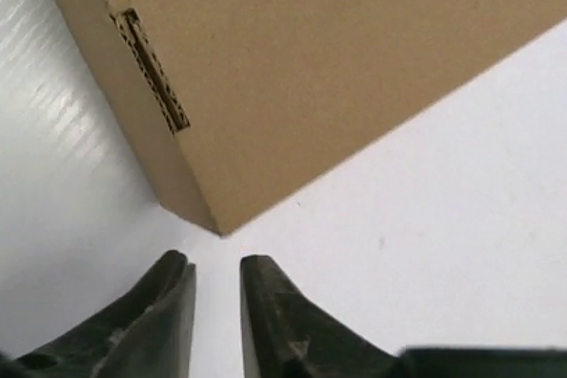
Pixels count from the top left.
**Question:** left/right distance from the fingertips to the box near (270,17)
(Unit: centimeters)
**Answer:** Roughly 1.4 centimeters right for the box near (270,17).

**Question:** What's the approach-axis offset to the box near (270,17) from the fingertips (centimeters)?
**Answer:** 4.3 centimeters or so.

